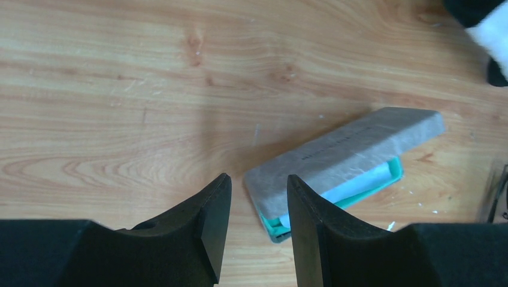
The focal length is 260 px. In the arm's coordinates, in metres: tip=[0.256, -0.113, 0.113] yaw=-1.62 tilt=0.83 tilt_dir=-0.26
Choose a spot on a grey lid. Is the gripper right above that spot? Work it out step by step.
Grey lid: at (372, 140)
Going straight down, the gripper lands at: (234, 157)
Offset right in the image ≈ 0.095 m
Offset up in the image ≈ 0.022 m
Image right, in the arm's axes = (cos(yaw), sin(yaw)) = (cos(-1.62), sin(-1.62)) = (-0.049, -0.999)
Image up, in the arm's axes = (-sin(yaw), cos(yaw)) = (0.999, -0.049)
Move = offset right * image right + offset up * image up = 0.095 * (-0.049, -0.999) + 0.022 * (0.999, -0.049) = (0.017, -0.096) m
New position = tip + move = (0.256, -0.113) + (0.017, -0.096) = (0.273, -0.209) m
Distance to move = sqrt(0.017^2 + (-0.096)^2) = 0.097 m
Lined up (within 0.02 m)? 0.097 >= 0.02, so no
